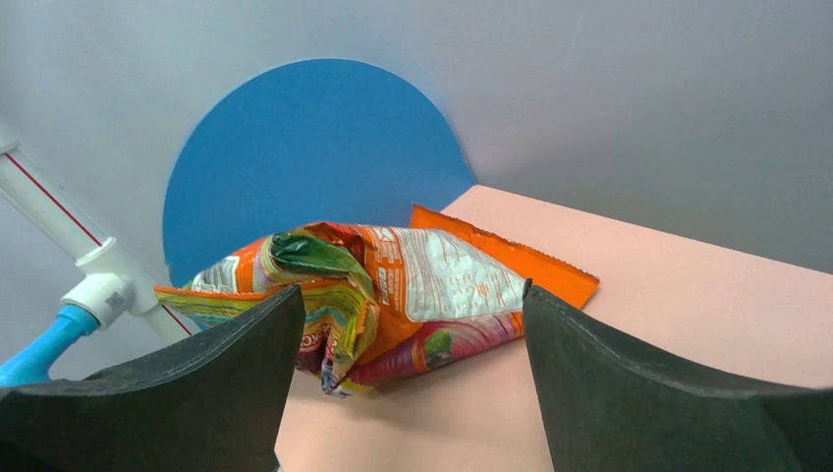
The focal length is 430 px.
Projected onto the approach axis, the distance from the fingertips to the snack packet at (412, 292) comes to 0.4 inches.
